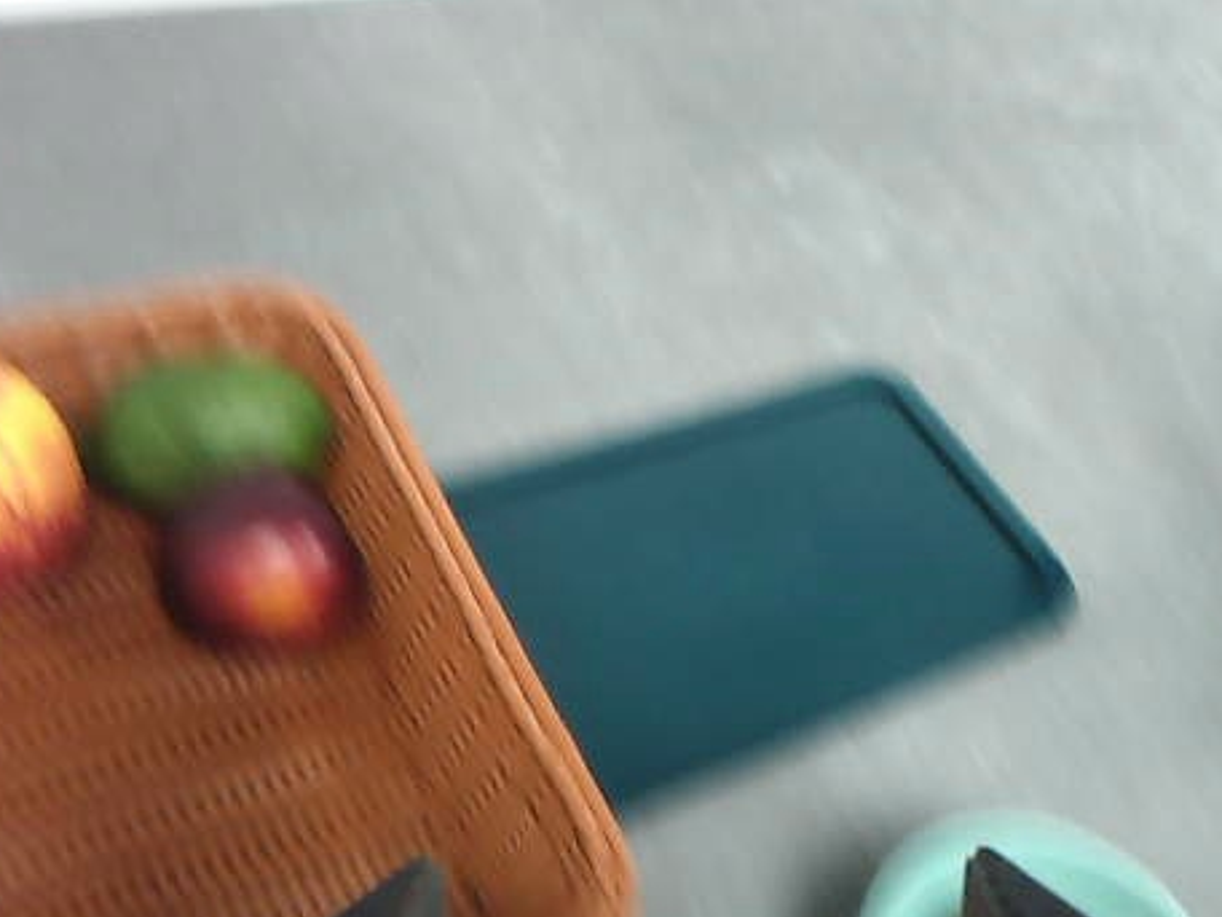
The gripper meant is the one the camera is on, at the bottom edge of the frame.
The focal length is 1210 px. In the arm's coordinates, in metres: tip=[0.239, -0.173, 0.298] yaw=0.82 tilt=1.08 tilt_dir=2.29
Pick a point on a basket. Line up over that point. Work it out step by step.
Basket: at (103, 811)
Spot straight below the gripper: below the picture
Offset right in the picture ~ -0.144 m
Offset up in the picture ~ 0.139 m
Picture right, in the arm's axes = (cos(yaw), sin(yaw)) = (cos(0.82), sin(0.82)) = (0.682, 0.731)
Picture up, in the arm's axes = (-sin(yaw), cos(yaw)) = (-0.731, 0.682)
Move = offset right * picture right + offset up * picture up = -0.144 * (0.682, 0.731) + 0.139 * (-0.731, 0.682) = (-0.200, -0.010) m
Target = tip + move = (0.239, -0.173) + (-0.200, -0.010) = (0.039, -0.183) m
Distance to move = sqrt((-0.200)**2 + (-0.010)**2) = 0.200 m
Lined up already (within 0.02 m)? 0.200 >= 0.02, so no
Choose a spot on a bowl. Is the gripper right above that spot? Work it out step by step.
Bowl: at (912, 904)
Spot straight below the gripper: below the picture
Offset right in the picture ~ 0.116 m
Offset up in the picture ~ 0.131 m
Picture right, in the arm's axes = (cos(yaw), sin(yaw)) = (cos(0.82), sin(0.82)) = (0.682, 0.731)
Picture up, in the arm's axes = (-sin(yaw), cos(yaw)) = (-0.731, 0.682)
Move = offset right * picture right + offset up * picture up = 0.116 * (0.682, 0.731) + 0.131 * (-0.731, 0.682) = (-0.017, 0.174) m
Target = tip + move = (0.239, -0.173) + (-0.017, 0.174) = (0.222, 0.001) m
Distance to move = sqrt((-0.017)**2 + 0.174**2) = 0.175 m
Lined up (within 0.02 m)? 0.175 >= 0.02, so no
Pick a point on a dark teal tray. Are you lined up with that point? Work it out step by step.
Dark teal tray: at (722, 580)
Spot straight below the gripper: below the picture
Offset right in the picture ~ 0.053 m
Offset up in the picture ~ 0.273 m
Picture right, in the arm's axes = (cos(yaw), sin(yaw)) = (cos(0.82), sin(0.82)) = (0.682, 0.731)
Picture up, in the arm's axes = (-sin(yaw), cos(yaw)) = (-0.731, 0.682)
Move = offset right * picture right + offset up * picture up = 0.053 * (0.682, 0.731) + 0.273 * (-0.731, 0.682) = (-0.163, 0.225) m
Target = tip + move = (0.239, -0.173) + (-0.163, 0.225) = (0.076, 0.052) m
Distance to move = sqrt((-0.163)**2 + 0.225**2) = 0.278 m
Lined up (within 0.02 m)? 0.278 >= 0.02, so no
